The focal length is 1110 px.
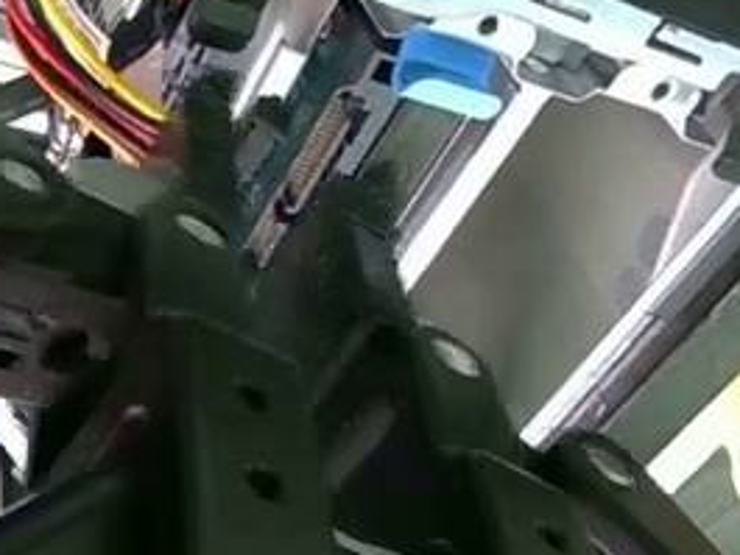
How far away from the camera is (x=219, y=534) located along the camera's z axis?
0.246 ft

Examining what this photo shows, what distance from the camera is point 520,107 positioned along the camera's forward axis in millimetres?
189

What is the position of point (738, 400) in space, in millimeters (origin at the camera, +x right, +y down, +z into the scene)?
(150, 51, 492)

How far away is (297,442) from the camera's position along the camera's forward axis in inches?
3.51

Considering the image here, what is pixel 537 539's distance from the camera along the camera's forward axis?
0.097 meters

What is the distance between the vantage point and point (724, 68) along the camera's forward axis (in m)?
0.176

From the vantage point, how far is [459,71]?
174 millimetres

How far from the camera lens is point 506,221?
0.283 meters

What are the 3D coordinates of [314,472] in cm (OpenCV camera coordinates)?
(-0.4, 1.5, 8.7)

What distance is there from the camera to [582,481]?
0.120 m

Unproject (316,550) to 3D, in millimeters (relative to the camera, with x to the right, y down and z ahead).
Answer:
(-4, 19, 79)

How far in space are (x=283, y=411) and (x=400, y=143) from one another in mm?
103

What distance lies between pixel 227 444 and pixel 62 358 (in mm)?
31

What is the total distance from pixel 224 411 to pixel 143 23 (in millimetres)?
143

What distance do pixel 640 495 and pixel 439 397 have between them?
2.3cm

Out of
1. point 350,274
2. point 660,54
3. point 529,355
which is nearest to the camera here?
point 350,274

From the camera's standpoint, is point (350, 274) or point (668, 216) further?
point (668, 216)

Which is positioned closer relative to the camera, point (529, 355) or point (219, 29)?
point (219, 29)

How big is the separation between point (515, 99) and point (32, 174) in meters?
0.102

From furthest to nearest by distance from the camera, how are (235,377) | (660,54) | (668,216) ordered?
(668,216), (660,54), (235,377)

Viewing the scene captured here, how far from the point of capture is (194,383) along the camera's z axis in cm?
8.9

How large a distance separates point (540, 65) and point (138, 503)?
0.396 ft
